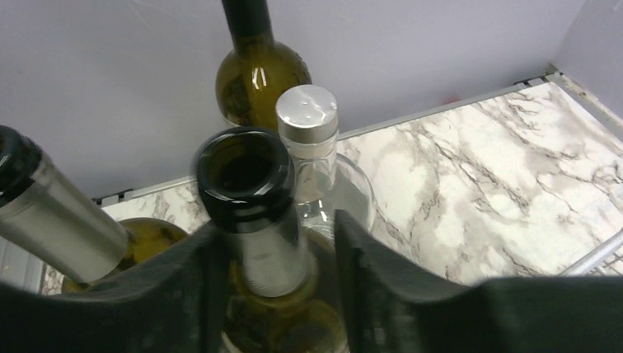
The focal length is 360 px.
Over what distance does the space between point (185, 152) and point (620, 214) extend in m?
0.512

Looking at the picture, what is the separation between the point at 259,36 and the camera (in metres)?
0.224

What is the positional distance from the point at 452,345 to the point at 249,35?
21.6 cm

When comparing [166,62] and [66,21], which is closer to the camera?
[66,21]

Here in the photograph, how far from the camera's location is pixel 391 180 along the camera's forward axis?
436 mm

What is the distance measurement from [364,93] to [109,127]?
1.058 feet

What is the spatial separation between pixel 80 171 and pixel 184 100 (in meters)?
0.173

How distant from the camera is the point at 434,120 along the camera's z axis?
0.488m

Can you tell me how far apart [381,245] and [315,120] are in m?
0.092

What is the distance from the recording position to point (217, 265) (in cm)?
11.4

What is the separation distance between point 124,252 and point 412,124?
0.409 meters

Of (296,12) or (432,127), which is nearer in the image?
(296,12)

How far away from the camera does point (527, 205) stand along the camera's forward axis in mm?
406

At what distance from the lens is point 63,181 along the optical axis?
0.406ft

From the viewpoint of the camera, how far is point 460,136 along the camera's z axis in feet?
1.539

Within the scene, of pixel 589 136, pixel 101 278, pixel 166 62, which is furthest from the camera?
pixel 589 136

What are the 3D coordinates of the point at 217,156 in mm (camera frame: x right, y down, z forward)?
(-26, -6, 98)

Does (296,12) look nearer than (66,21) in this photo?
No

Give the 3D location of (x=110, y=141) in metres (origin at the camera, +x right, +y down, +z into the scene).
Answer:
(-0.242, -0.042, 0.418)

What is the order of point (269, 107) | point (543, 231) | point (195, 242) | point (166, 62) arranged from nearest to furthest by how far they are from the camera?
point (195, 242) → point (269, 107) → point (166, 62) → point (543, 231)

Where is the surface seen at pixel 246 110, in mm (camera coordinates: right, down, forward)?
(-46, -47, 252)

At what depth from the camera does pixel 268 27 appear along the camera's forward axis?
22.6cm

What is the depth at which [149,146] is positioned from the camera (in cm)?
44.2
